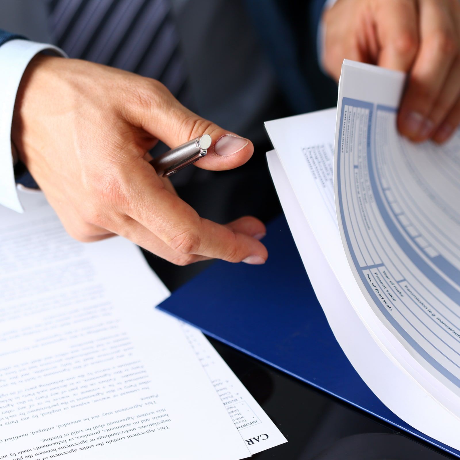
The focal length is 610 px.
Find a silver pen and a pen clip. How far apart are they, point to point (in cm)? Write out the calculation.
Silver pen: at (181, 156), depth ≈ 38.1 cm
Pen clip: at (184, 163), depth ≈ 38.3 cm
Gap across the image ≈ 0.5 cm
Depth gap = 38.3 - 38.1 = 0.2 cm
Distance = √(gap across the image² + depth gap²) = √(0.5² + 0.2²) = 0.5 cm
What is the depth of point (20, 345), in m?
0.411
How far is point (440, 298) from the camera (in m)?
0.376
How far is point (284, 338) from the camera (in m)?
0.412
